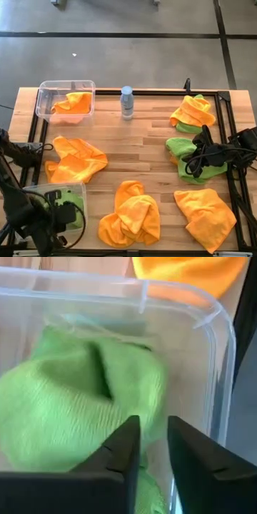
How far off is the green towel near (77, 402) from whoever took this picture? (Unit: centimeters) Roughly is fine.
roughly 16 centimetres
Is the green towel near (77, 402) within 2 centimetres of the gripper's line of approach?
no
